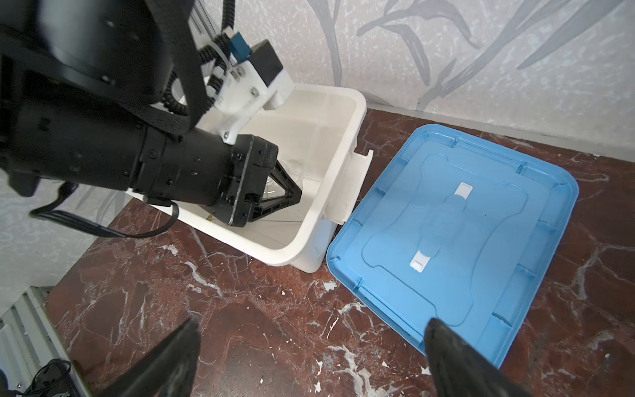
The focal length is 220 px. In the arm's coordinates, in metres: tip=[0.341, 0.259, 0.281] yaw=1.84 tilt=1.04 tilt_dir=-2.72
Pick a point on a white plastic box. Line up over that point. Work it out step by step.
White plastic box: at (312, 127)
Going straight down, the gripper lands at: (355, 341)
Gap right in the picture ≈ -0.030 m
Gap up in the picture ≈ 0.289 m
Picture right, in the arm's axes = (cos(yaw), sin(yaw)) = (cos(1.84), sin(1.84)) = (-0.266, 0.964)
Picture up, in the arm's axes = (-sin(yaw), cos(yaw)) = (-0.964, -0.266)
Move = gap right * picture right + gap up * picture up = -0.030 * (-0.266, 0.964) + 0.289 * (-0.964, -0.266) = (-0.271, -0.106) m
New position = tip + move = (0.341, 0.259) + (-0.271, -0.106) = (0.070, 0.153) m
Distance to move = sqrt((-0.271)^2 + (-0.106)^2) = 0.291 m
Lined up before the move (within 0.02 m)? 0.291 >= 0.02, so no
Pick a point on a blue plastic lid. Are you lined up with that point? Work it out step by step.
Blue plastic lid: at (444, 245)
Going straight down, the gripper lands at: (355, 341)
Gap right in the picture ≈ 0.148 m
Gap up in the picture ≈ 0.115 m
Picture right, in the arm's axes = (cos(yaw), sin(yaw)) = (cos(1.84), sin(1.84)) = (-0.266, 0.964)
Picture up, in the arm's axes = (-sin(yaw), cos(yaw)) = (-0.964, -0.266)
Move = gap right * picture right + gap up * picture up = 0.148 * (-0.266, 0.964) + 0.115 * (-0.964, -0.266) = (-0.150, 0.112) m
New position = tip + move = (0.341, 0.259) + (-0.150, 0.112) = (0.191, 0.371) m
Distance to move = sqrt((-0.150)^2 + 0.112^2) = 0.187 m
Lined up (within 0.02 m)? 0.187 >= 0.02, so no
